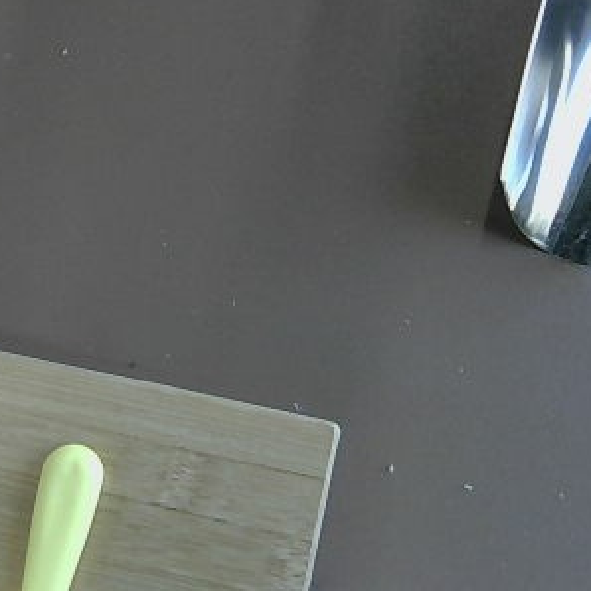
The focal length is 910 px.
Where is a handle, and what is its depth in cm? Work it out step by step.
Pixel: (70, 489)
Edges: (24, 568), (72, 581)
Apparent size = √((72 - 24)² + (581 - 568)²) = 50 px
Real size ≈ 1.8 cm
Distance = focal length · real size / apparent size = 910 · 1.8 / 50 = 32.8 cm
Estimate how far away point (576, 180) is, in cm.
33.3
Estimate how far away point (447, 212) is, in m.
0.352
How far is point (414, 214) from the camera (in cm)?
35.3
